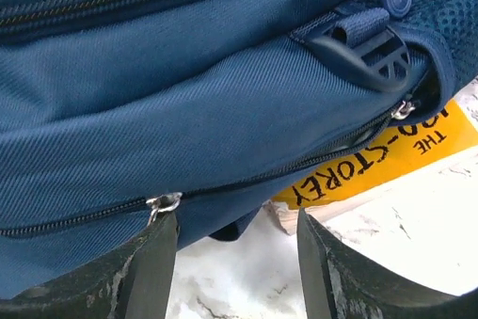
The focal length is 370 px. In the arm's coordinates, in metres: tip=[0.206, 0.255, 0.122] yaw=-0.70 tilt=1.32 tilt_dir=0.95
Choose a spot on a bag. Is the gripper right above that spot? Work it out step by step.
Bag: at (130, 84)
Where the gripper would land: (295, 271)
Gap right in the image ≈ -0.014 m
Gap up in the image ≈ 0.030 m
Image right, in the arm's axes = (cos(yaw), sin(yaw)) = (cos(-0.70), sin(-0.70)) = (0.765, -0.644)
Image up, in the arm's axes = (-sin(yaw), cos(yaw)) = (0.644, 0.765)
Move = gap right · image right + gap up · image up = -0.014 · (0.765, -0.644) + 0.030 · (0.644, 0.765) = (0.009, 0.032) m
Target = tip + move = (0.206, 0.255) + (0.009, 0.032) = (0.215, 0.287) m
Length of the move = √(0.009² + 0.032²) = 0.033 m
Lined up (within 0.02 m)? 0.033 ≥ 0.02, so no
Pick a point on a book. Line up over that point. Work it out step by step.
Book: at (404, 153)
Where the gripper would land: (295, 271)
Gap right in the image ≈ 0.077 m
Gap up in the image ≈ 0.061 m
Image right, in the arm's axes = (cos(yaw), sin(yaw)) = (cos(-0.70), sin(-0.70)) = (0.765, -0.644)
Image up, in the arm's axes = (-sin(yaw), cos(yaw)) = (0.644, 0.765)
Move = gap right · image right + gap up · image up = 0.077 · (0.765, -0.644) + 0.061 · (0.644, 0.765) = (0.098, -0.003) m
Target = tip + move = (0.206, 0.255) + (0.098, -0.003) = (0.304, 0.252) m
Length of the move = √(0.098² + (-0.003)²) = 0.098 m
Lined up to begin with (within 0.02 m)? 0.098 ≥ 0.02, so no
